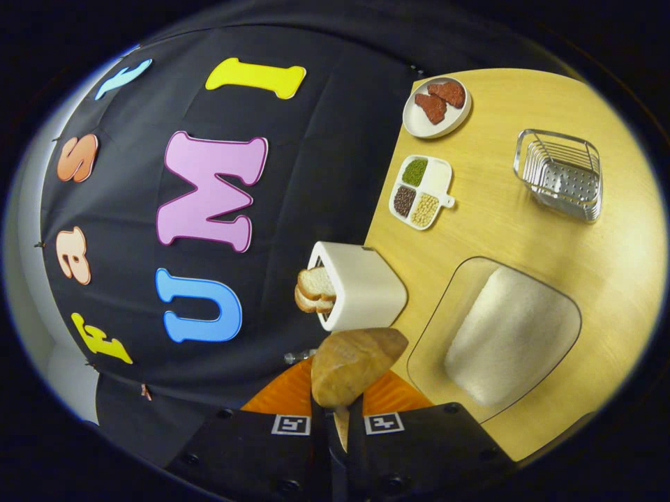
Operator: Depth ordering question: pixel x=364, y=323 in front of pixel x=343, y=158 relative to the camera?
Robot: Yep.
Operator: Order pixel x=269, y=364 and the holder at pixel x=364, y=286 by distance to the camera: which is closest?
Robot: Of the holder at pixel x=364, y=286 and pixel x=269, y=364, the one nearer the lens is the holder at pixel x=364, y=286.
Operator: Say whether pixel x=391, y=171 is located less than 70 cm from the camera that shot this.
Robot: Yep.
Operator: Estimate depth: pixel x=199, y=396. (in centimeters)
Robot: Looking through the camera, pixel x=199, y=396 is about 72.9 cm away.
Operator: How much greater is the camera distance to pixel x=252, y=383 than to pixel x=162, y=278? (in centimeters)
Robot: From the camera, pixel x=252, y=383 is more distant than pixel x=162, y=278 by 22.8 cm.
